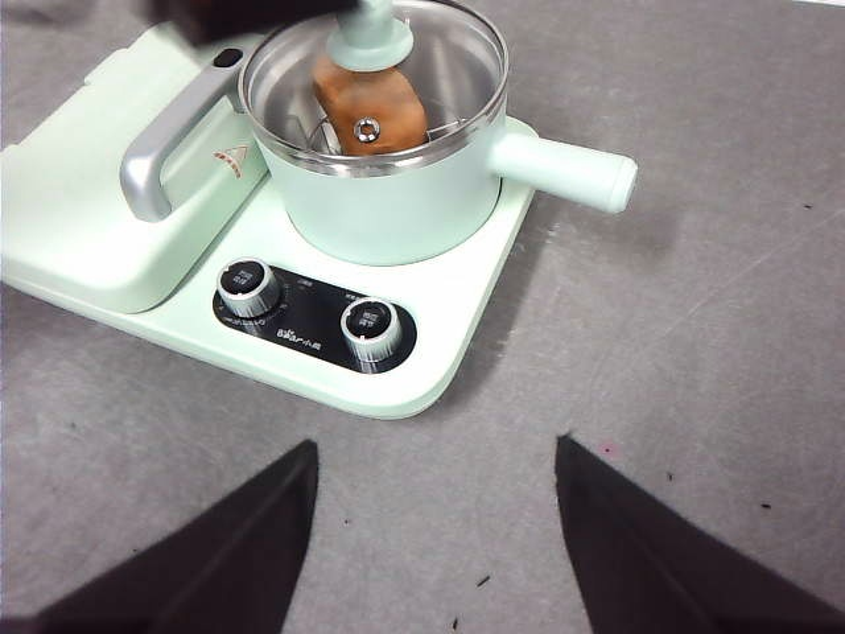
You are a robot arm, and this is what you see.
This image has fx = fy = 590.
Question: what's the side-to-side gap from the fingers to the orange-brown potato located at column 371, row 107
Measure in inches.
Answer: From here, 1.4 inches to the left.

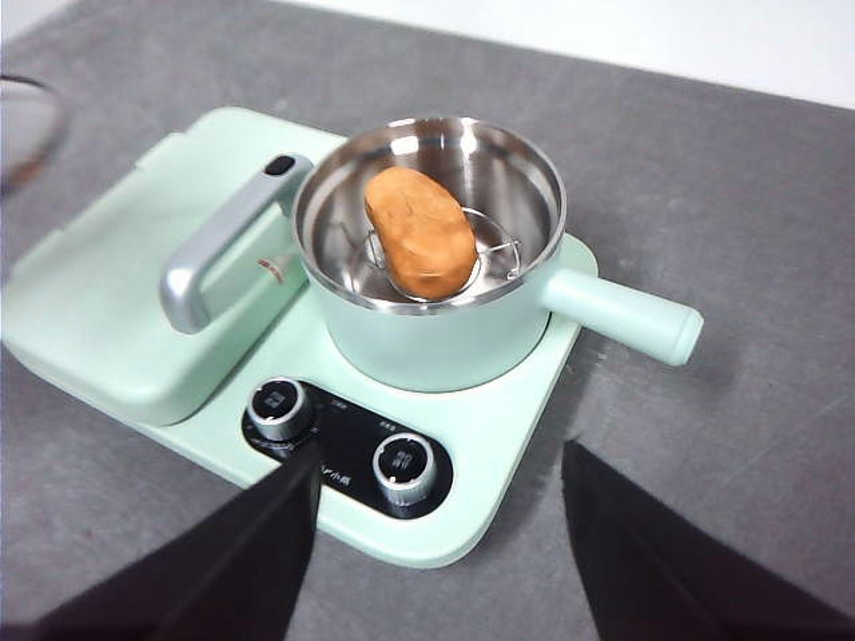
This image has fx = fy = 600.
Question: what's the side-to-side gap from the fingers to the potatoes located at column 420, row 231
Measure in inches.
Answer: From here, 0.4 inches to the left.

